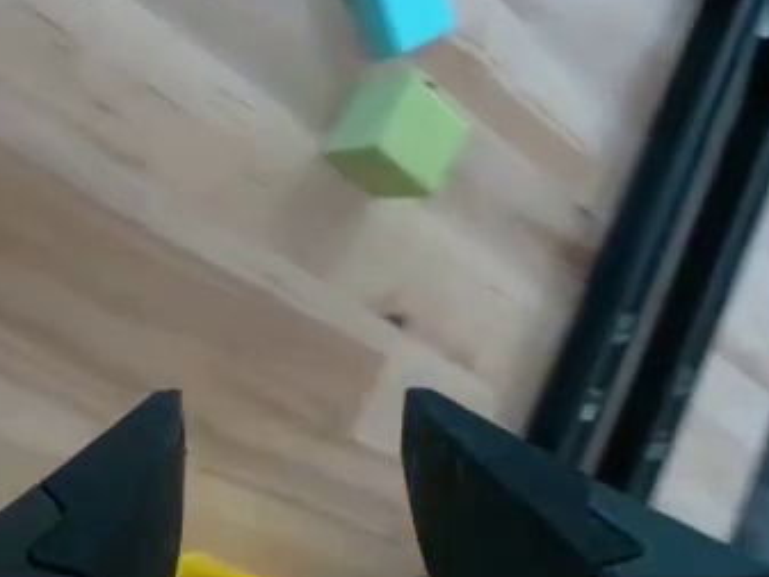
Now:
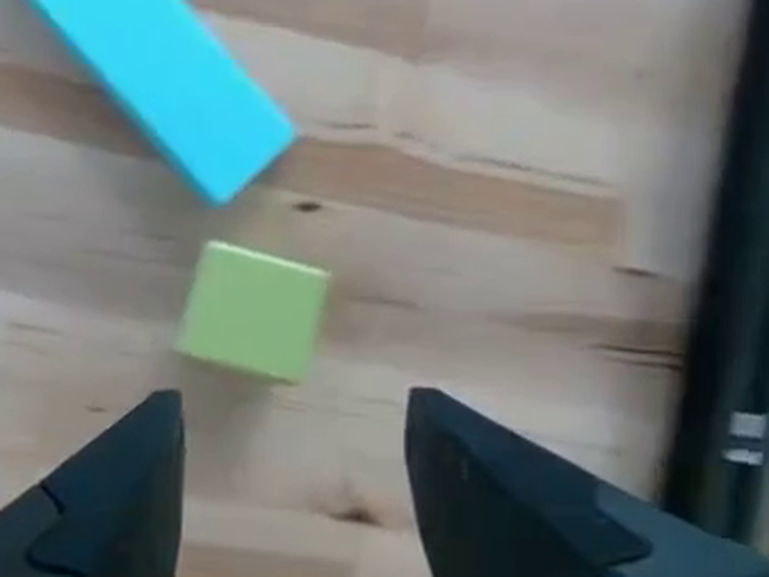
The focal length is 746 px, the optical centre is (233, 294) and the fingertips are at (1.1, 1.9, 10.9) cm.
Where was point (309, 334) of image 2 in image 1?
[444, 163]
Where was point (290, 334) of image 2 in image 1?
[434, 159]
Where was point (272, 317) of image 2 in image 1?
[428, 144]
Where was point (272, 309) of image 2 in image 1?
[430, 139]
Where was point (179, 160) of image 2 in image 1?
[386, 7]
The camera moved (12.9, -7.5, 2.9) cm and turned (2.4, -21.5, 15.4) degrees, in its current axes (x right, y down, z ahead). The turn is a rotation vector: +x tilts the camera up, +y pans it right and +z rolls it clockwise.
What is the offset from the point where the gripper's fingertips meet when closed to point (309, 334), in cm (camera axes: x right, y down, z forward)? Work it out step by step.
Match in image 1: (444, 163)
Lens distortion: small
Corrected for the turn = (444, 163) rotated by (-2.4, 21.5, -15.4) degrees = (742, 70)
Disparity in x = 742 - 309 = 433 px
Pixels from centre = 742 - 233 = 509 px
Depth = (focal length * move right - pixels from centre * move ahead) / disparity = (746 * 12.9 - 509 * 2.9) / 433 = (9623.4 - 1476.1) / 433 = 8147.3 / 433 = 18.8 cm
Right of the camera = (x - centre x) * depth / focal length = (309 - 233) * 18.8 / 746 = 1.9 cm
Down from the camera = (y - centre y) * depth / focal length = (334 - 294) * 18.8 / 746 = 1.0 cm
Offset = (right, down, depth) - fingertips = (1.9, 1.0, 18.8) - (1.1, 1.9, 10.9) = (0.8, -0.9, 7.9) cm
Would closing now pinch that exact spot? no
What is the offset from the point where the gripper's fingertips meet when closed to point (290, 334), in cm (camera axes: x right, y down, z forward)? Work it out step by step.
Match in image 1: (434, 159)
Lens distortion: small
Corrected for the turn = (434, 159) rotated by (-2.4, 21.5, -15.4) degrees = (727, 70)
Disparity in x = 727 - 290 = 437 px
Pixels from centre = 727 - 233 = 494 px
Depth = (focal length * move right - pixels from centre * move ahead) / disparity = (746 * 12.9 - 494 * 2.9) / 437 = (9623.4 - 1432.6) / 437 = 8190.8 / 437 = 18.7 cm
Right of the camera = (x - centre x) * depth / focal length = (290 - 233) * 18.7 / 746 = 1.4 cm
Down from the camera = (y - centre y) * depth / focal length = (334 - 294) * 18.7 / 746 = 1.0 cm
Offset = (right, down, depth) - fingertips = (1.4, 1.0, 18.7) - (1.1, 1.9, 10.9) = (0.3, -0.9, 7.8) cm
Would closing now pinch that exact spot? no
